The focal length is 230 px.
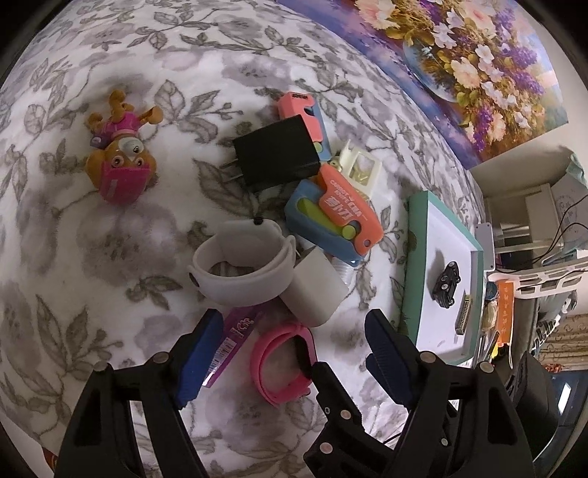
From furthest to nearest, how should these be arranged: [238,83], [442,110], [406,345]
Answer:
[442,110], [238,83], [406,345]

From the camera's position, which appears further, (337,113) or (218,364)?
(337,113)

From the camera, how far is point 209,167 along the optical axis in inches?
5.75

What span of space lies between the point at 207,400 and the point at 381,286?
0.190 meters

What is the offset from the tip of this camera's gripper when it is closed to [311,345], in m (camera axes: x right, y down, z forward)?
(0.014, 0.032, 0.023)

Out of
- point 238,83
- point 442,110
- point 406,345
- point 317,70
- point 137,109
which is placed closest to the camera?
point 406,345

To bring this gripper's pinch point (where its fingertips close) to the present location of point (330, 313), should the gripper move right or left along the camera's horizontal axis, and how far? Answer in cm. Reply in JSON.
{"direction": "right", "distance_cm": 2.5}

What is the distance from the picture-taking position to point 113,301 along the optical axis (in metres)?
0.107

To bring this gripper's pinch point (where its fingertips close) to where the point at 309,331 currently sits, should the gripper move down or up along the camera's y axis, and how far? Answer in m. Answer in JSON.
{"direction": "down", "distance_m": 0.022}

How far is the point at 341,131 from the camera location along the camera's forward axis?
213 millimetres

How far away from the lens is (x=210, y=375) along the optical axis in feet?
0.404

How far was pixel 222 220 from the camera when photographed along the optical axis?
148 mm

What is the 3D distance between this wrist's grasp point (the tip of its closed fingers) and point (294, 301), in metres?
0.012

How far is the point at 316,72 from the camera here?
0.638ft

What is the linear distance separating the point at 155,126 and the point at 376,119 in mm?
264

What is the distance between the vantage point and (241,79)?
0.163 meters

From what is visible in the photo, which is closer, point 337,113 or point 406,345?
point 406,345

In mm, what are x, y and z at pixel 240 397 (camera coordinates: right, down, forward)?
(-38, 106, 139)

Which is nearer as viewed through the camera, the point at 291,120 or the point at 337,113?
the point at 291,120

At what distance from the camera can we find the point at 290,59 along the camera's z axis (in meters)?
0.193

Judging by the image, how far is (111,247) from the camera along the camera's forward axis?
0.109 m

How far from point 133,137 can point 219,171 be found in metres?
0.069

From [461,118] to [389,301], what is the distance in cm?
44.5

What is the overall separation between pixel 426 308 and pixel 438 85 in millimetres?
419

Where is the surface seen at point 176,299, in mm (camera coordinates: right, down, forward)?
(-74, 29, 128)

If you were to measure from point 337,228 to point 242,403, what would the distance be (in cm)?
14.8

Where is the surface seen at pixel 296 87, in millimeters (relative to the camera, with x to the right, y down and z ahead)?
(3, -175, 192)
